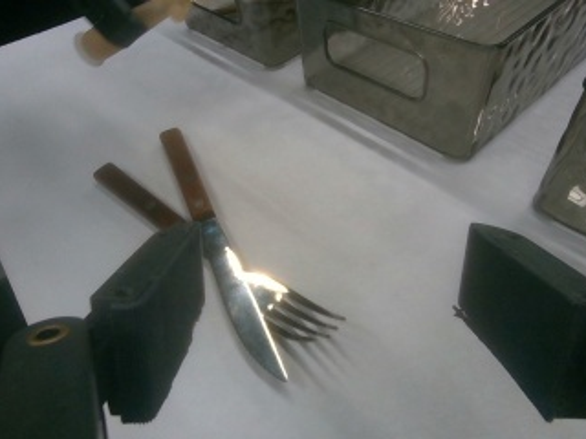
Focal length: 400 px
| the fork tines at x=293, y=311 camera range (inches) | 7.7 |
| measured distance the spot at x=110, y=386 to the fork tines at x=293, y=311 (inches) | 5.3 |
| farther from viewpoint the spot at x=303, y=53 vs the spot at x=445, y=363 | spot at x=303, y=53 |
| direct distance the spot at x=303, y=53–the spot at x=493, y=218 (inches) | 7.2 |
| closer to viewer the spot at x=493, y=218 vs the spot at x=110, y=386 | spot at x=110, y=386 |
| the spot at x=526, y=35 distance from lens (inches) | 8.0 |
